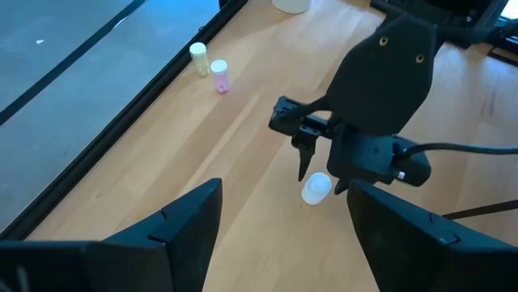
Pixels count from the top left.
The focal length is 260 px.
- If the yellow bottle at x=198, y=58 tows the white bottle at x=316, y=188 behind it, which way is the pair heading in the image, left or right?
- left
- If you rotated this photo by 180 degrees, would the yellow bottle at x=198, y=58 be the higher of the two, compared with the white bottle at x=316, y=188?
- no
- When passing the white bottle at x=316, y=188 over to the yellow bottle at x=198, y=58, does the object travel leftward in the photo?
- yes
